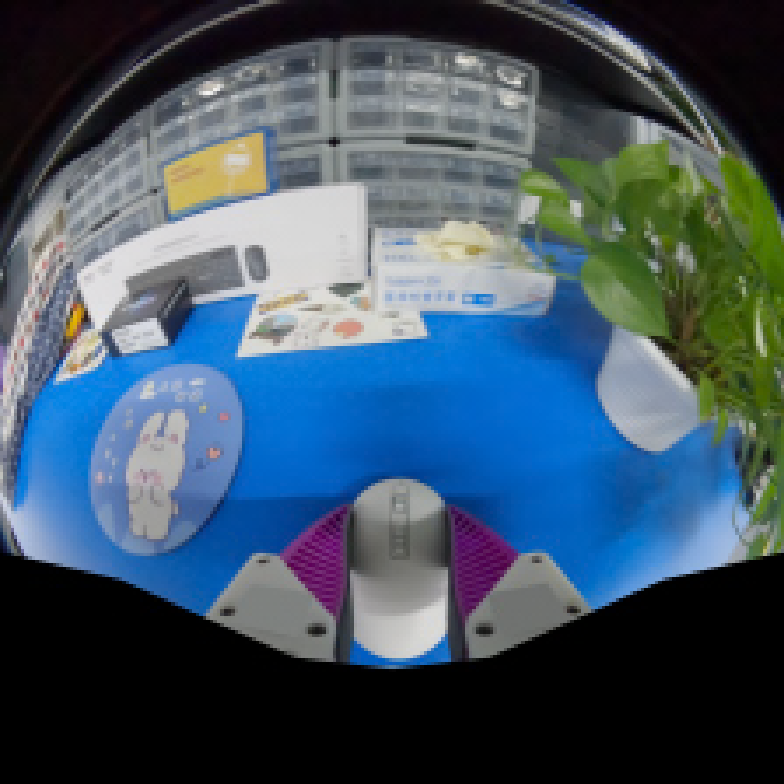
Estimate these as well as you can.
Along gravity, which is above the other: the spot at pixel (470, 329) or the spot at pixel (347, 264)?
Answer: the spot at pixel (347, 264)
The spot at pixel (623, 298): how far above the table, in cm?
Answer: 13.8 cm
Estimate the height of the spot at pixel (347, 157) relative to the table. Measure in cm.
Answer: 17.2 cm
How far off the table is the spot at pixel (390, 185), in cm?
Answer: 12.7 cm
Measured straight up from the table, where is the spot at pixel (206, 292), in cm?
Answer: 2.1 cm
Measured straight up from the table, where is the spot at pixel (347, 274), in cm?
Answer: 1.9 cm
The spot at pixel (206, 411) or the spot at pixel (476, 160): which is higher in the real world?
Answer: the spot at pixel (476, 160)
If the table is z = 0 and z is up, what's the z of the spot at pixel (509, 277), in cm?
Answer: 5.5 cm
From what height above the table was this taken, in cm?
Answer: 20.8 cm
